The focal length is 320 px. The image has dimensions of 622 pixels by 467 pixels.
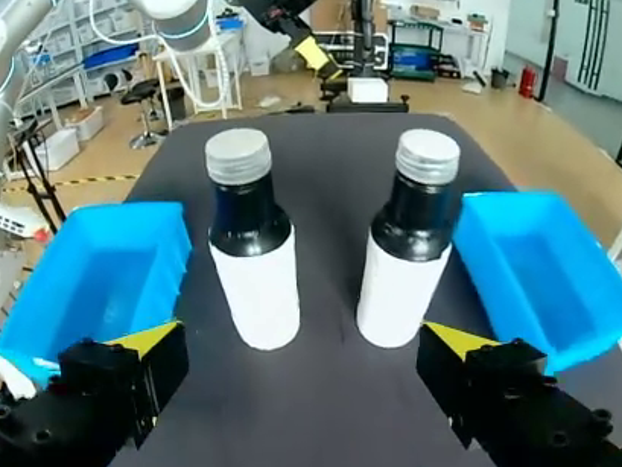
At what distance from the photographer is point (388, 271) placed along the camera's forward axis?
0.229 m

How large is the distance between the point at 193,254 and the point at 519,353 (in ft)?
1.238

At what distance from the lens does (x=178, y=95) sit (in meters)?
2.502

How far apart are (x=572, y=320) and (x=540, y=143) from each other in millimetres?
2860

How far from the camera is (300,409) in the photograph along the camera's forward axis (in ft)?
0.818

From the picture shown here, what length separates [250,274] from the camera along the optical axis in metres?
0.219

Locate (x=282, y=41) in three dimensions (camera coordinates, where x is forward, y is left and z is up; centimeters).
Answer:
(356.4, 37.9, 242.9)

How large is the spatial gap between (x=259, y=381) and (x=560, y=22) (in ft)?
15.459

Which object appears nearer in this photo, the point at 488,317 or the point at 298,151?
the point at 488,317

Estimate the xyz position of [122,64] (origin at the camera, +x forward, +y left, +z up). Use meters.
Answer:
(3.199, 2.449, 2.131)

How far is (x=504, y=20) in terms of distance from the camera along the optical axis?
10.982 feet

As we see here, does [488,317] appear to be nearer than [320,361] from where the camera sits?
No

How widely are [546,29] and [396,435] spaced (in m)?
4.809

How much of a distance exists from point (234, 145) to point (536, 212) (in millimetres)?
406

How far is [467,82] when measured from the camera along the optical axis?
11.506 ft

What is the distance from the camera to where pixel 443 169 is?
17.8cm

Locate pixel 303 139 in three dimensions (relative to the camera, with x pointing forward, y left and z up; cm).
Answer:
(62.0, 1.5, 18.7)

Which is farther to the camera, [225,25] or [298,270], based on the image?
[225,25]

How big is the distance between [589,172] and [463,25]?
2.833 metres

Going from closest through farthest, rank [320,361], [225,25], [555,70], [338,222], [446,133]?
1. [320,361]
2. [338,222]
3. [446,133]
4. [225,25]
5. [555,70]

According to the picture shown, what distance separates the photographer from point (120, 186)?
1860mm

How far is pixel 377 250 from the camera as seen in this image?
0.228m

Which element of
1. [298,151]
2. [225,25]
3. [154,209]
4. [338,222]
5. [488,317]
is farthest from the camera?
[225,25]
